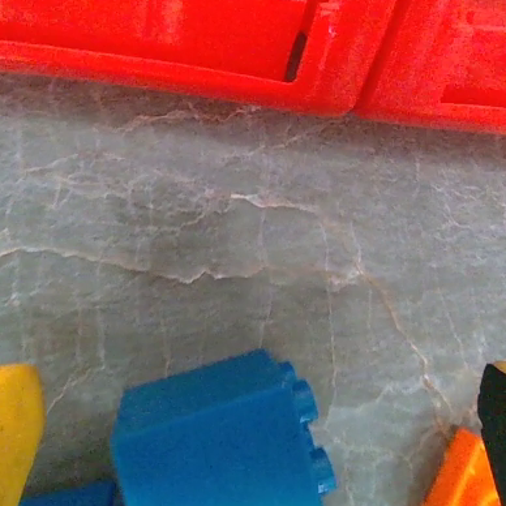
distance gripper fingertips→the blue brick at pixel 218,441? Approx. 0.8 in
